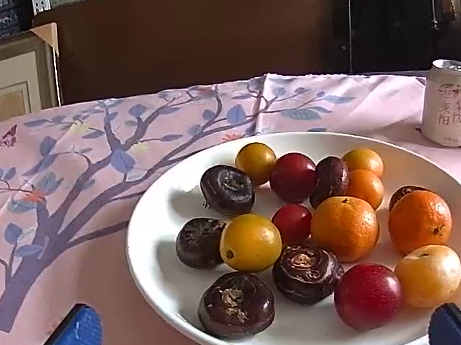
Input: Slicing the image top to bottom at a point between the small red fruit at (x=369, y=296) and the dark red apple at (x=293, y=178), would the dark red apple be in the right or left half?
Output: left
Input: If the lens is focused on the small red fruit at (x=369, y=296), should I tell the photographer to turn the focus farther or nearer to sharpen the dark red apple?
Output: farther
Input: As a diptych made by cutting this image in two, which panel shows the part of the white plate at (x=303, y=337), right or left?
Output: right
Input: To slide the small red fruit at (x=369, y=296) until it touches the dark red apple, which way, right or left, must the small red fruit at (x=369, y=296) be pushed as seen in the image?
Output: left
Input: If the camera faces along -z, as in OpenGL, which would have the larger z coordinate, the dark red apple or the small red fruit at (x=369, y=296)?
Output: the small red fruit
